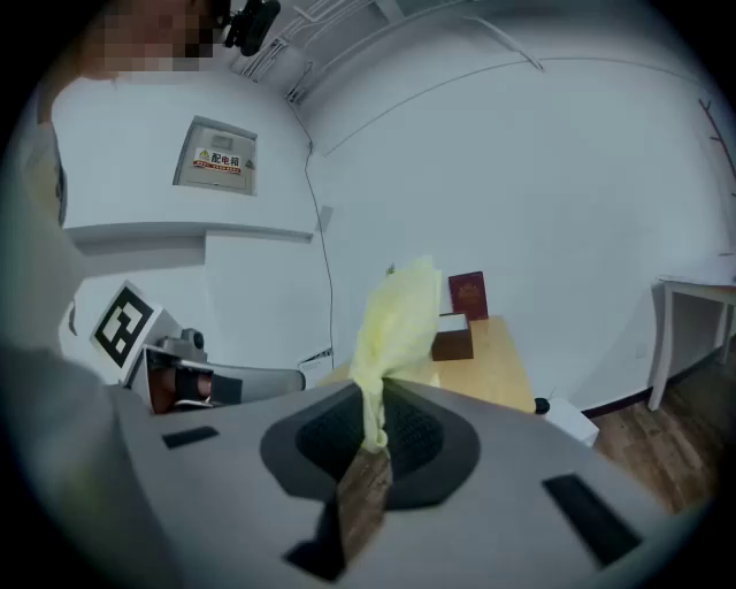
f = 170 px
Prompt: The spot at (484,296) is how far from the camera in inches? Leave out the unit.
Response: 28.0

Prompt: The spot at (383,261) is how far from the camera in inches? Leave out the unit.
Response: 39.7

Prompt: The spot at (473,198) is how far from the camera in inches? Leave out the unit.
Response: 27.7

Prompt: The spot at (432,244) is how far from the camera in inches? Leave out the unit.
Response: 33.2

